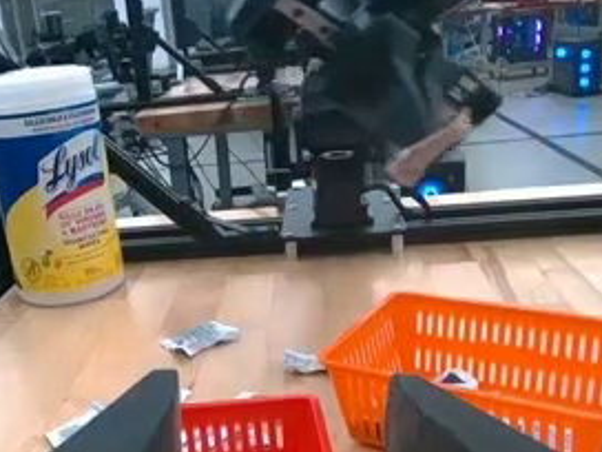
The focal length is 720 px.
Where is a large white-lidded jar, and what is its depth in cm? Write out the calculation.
Location: (47, 167)
Edge pixels: (31, 67), (76, 302)
Apparent size = √((76 - 31)² + (302 - 67)²) = 239 px
True size ≈ 22.5 cm
Depth = focal length × true size / apparent size = 720 × 22.5 / 239 = 67.8 cm
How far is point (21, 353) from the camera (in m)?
0.627
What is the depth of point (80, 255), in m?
0.704
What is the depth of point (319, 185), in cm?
75.5
